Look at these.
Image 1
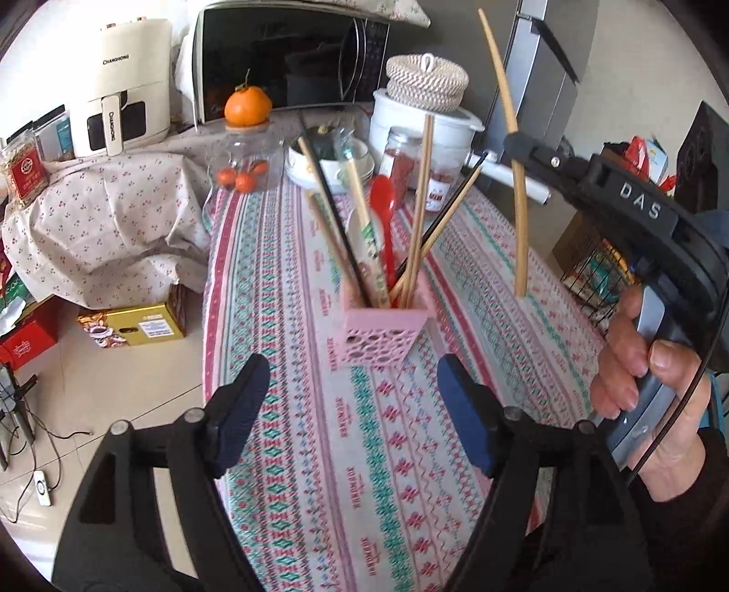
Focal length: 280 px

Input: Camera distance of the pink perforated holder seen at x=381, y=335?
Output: 24.3 cm.
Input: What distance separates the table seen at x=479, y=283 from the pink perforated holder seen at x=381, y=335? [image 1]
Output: 23.9 cm.
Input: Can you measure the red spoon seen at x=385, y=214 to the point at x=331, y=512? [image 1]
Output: 26.9 cm.
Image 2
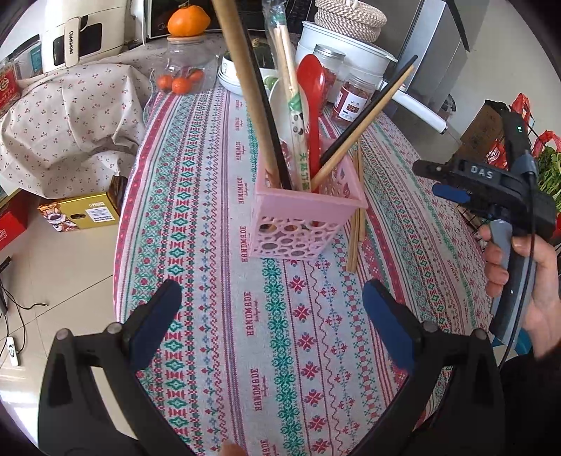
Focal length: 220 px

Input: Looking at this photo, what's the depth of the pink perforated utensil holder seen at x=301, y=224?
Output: 16.2 cm.
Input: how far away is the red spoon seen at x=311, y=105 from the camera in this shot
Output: 15.7 cm.
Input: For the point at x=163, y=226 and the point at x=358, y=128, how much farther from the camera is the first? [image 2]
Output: 5.2 cm.
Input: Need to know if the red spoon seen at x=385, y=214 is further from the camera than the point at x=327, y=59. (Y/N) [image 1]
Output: N.
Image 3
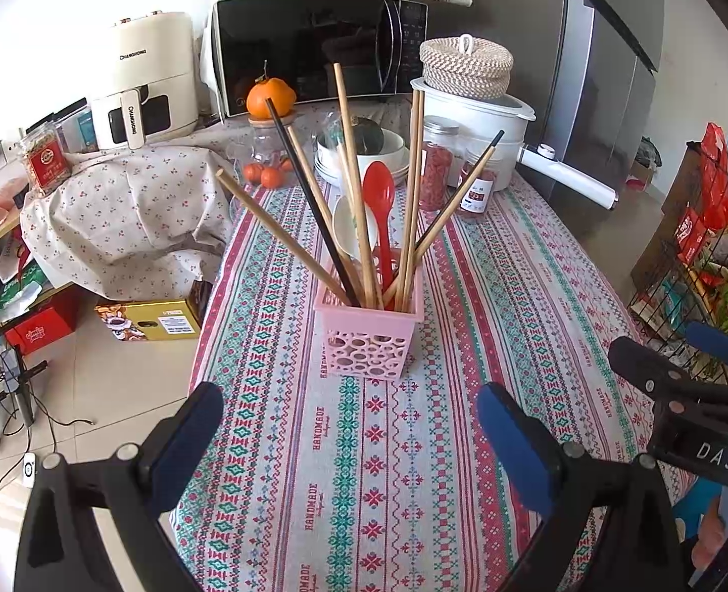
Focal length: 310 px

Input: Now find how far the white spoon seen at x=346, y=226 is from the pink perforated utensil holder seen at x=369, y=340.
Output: 9.3 cm.
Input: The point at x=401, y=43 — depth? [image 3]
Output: 50.2 cm.
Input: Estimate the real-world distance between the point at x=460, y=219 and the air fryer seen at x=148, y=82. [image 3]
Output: 62.4 cm.
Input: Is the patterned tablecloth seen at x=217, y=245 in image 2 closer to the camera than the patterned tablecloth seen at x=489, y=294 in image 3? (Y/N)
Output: Y.
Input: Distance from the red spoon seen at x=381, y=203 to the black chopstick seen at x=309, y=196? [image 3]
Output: 6.5 cm.
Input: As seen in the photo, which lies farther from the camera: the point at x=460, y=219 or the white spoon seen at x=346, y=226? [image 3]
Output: The point at x=460, y=219.
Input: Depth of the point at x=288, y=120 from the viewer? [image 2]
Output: 14.6 cm.
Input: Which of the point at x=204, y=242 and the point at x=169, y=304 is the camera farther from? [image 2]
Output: The point at x=204, y=242.
